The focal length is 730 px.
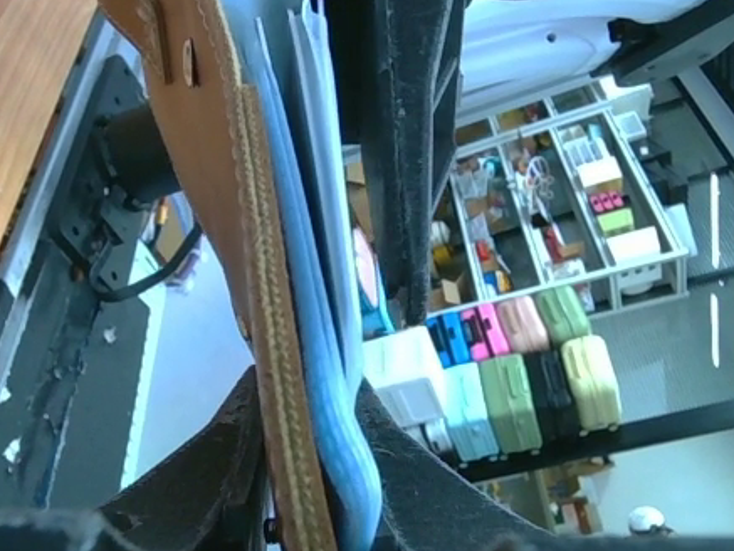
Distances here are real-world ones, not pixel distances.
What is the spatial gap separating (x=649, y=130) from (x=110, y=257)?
17.299 feet

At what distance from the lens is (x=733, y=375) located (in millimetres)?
4451

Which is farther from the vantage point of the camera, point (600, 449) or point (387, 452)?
point (600, 449)

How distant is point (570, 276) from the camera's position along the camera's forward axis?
15.131 ft

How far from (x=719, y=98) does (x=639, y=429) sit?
2330 millimetres

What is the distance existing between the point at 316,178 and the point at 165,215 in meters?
0.481

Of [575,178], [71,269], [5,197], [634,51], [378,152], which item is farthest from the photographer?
[575,178]

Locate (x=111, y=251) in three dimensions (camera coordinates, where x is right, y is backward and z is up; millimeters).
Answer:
(-160, -443, 15)

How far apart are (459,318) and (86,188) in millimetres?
3984

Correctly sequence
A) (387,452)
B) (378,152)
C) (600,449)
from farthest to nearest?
(600,449) → (378,152) → (387,452)

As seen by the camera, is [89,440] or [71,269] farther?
[71,269]

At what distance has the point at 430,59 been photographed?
0.449ft

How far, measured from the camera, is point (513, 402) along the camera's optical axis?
13.520 ft

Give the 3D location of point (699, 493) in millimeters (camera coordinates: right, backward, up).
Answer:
(1872, -4212, -1233)

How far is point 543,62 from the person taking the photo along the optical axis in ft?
1.521

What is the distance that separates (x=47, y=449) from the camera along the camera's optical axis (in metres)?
0.348

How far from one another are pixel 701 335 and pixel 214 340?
4.568 metres

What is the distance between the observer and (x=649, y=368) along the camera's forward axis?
4550mm

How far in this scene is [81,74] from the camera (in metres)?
0.488

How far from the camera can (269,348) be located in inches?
3.20

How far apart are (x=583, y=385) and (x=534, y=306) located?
1.936ft

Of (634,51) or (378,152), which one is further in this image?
(634,51)

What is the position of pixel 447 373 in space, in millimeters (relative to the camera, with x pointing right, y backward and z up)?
(454, -4224, -567)
